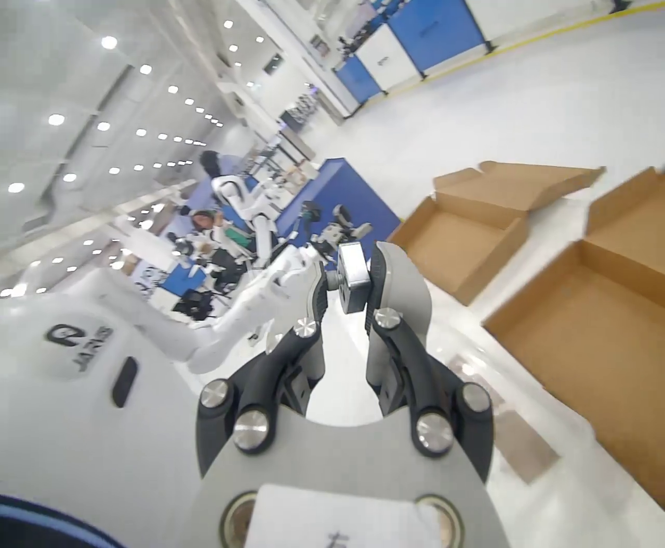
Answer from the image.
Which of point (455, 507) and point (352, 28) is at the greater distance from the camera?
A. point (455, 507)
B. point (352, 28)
B.

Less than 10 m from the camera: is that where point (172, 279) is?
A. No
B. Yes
B.

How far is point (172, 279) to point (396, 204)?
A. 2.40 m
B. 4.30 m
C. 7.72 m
B.

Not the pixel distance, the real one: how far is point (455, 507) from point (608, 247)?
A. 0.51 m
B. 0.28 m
A.

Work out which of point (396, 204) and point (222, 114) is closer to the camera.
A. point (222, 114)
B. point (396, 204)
B.

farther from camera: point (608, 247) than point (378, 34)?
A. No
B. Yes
A.

